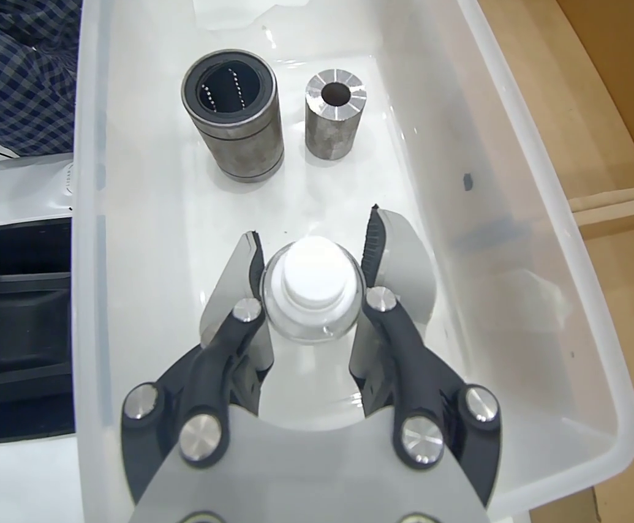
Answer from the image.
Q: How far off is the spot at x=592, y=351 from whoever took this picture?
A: Approx. 10.7 cm
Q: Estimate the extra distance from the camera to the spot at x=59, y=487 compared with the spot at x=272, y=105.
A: Approx. 22.7 cm
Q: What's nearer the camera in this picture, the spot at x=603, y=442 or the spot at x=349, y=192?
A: The spot at x=603, y=442
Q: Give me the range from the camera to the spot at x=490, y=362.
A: Approx. 17.4 cm
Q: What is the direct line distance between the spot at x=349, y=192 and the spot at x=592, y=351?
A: Approx. 16.1 cm
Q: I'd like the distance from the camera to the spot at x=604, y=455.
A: Approx. 10.1 cm
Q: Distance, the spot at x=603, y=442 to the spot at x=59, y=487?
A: Approx. 56.6 cm
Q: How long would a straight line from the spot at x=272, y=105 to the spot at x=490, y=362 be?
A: Approx. 19.4 cm
